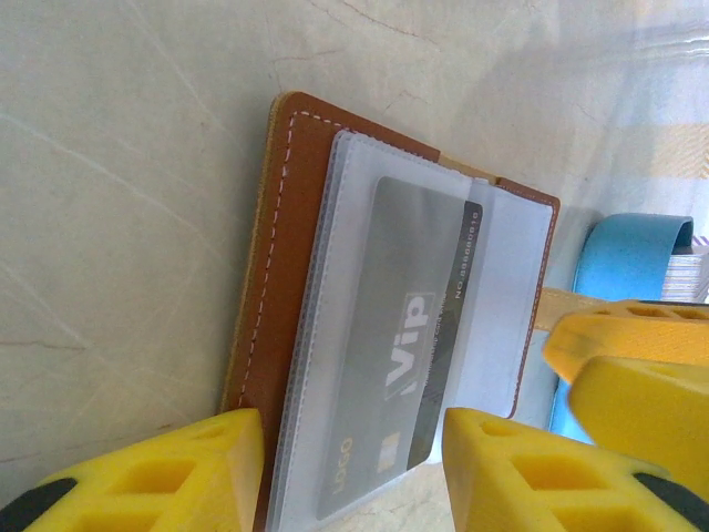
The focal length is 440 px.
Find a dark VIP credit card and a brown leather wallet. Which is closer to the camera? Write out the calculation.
Dark VIP credit card: at (419, 226), depth ≈ 11.2 cm
Brown leather wallet: at (304, 122), depth ≈ 8.3 cm
Depths: 8.3 < 11.2
Closer: brown leather wallet
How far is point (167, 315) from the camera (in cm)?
7.9
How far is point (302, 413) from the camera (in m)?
0.096
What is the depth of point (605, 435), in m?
0.093
